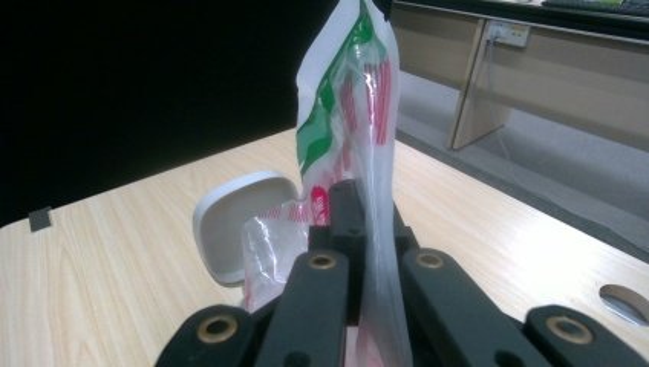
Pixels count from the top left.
### What's the range from the camera to the spot at x=521, y=191 (cm)? A rough figure will do.
around 159 cm

### What's the range from the camera to the spot at x=440, y=222 (cm)? A rough figure will do.
around 44 cm

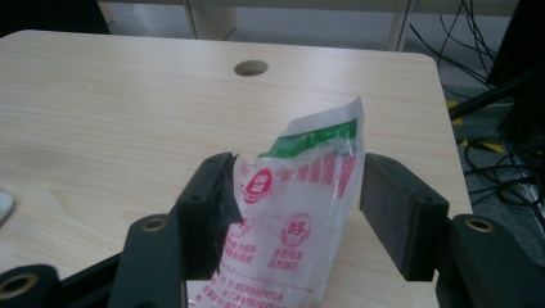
### What's the range from the camera to the spot at x=100, y=214 (cm)? A rough figure will do.
around 24 cm

### What's the range from the camera to the spot at x=419, y=194 (cm)? A rough figure will do.
around 7 cm

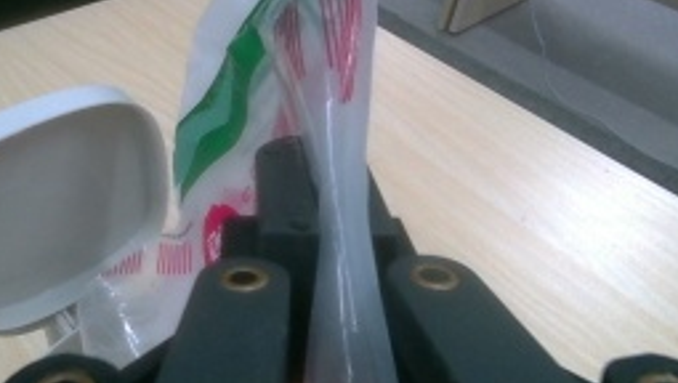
### What's the range from the camera to the spot at x=450, y=94 (cm)? A rough figure will do.
around 50 cm

### What's the range from the camera to the spot at x=535, y=91 (cm)? A rough figure will do.
around 174 cm

